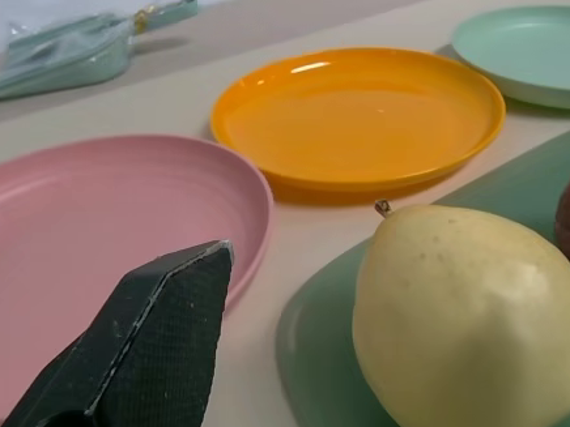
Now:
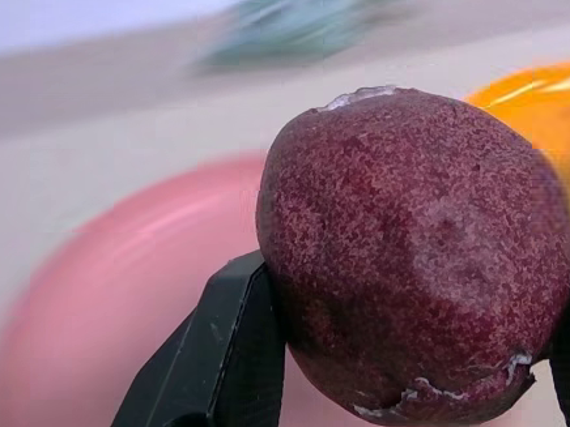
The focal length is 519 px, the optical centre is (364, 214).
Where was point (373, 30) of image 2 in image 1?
[151, 53]
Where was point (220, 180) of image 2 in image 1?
[18, 174]
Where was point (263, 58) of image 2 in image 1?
[47, 85]
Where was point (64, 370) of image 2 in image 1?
out of view
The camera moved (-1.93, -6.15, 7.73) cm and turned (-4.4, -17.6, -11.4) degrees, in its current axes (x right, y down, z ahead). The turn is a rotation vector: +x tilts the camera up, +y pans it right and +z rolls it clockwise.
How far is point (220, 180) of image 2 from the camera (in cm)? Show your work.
Match in image 1: (18, 174)
Lens distortion: small
Without the rotation = (18, 174) rotated by (4.4, 17.6, 11.4) degrees = (227, 96)
Disparity in y = 96 - 180 = -84 px
Pixels from centre = 96 - 214 = -118 px
Depth = (focal length * move down - pixels from centre * move ahead) / disparity = (519 * (-6.15) - (-118) * 7.73) / (-84) = (-3191.85 - (-912.14)) / (-84) = -2279.71 / (-84) = 27.1 cm
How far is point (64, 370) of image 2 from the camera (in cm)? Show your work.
Match in image 1: out of view, so can't triangulate
Depth: about 19.3 cm
